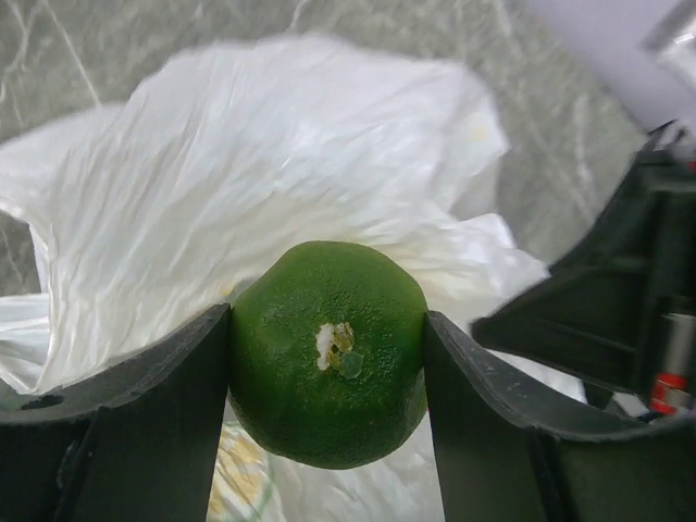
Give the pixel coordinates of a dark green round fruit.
[326, 359]

